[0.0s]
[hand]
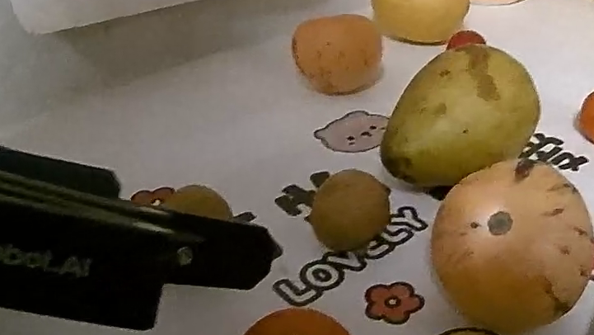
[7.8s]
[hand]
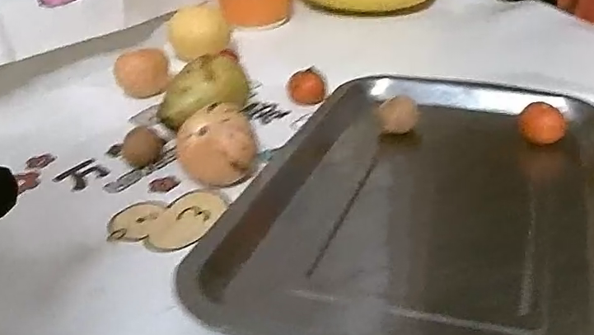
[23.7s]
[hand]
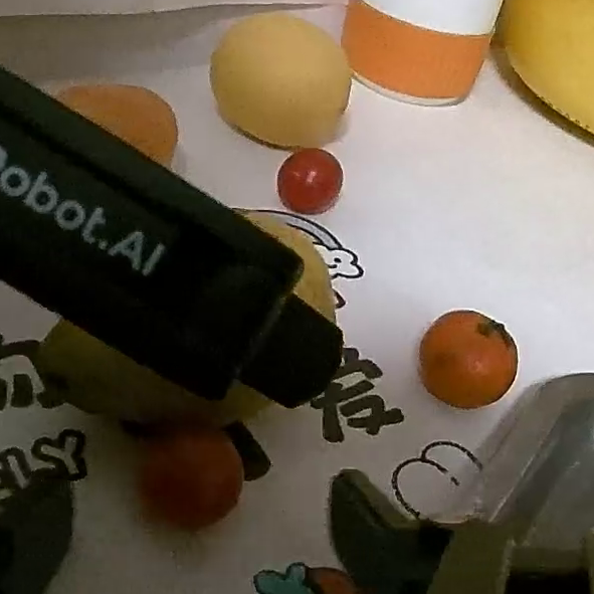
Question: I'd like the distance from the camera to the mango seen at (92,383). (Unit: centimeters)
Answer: 17.4 centimetres.

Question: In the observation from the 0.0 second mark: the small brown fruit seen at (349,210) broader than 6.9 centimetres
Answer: No.

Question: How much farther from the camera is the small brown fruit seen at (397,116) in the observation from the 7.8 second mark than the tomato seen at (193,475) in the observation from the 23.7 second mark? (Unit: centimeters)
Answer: 24.3 centimetres.

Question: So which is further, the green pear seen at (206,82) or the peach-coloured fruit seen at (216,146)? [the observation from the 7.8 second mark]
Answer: The green pear.

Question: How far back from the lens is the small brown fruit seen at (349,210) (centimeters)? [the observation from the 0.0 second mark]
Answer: 20.8 centimetres.

